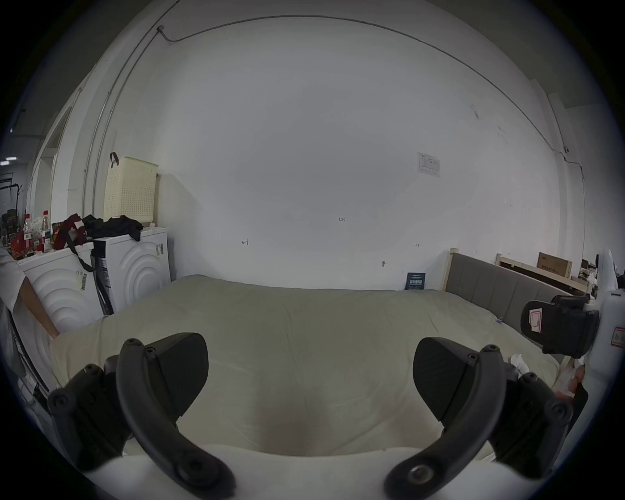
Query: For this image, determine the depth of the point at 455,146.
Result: approx. 111.8 cm
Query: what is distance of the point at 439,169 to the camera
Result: approx. 115.9 cm
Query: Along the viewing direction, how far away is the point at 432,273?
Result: approx. 130.4 cm
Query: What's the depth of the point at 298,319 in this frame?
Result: approx. 79.9 cm
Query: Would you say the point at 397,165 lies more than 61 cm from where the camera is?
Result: yes
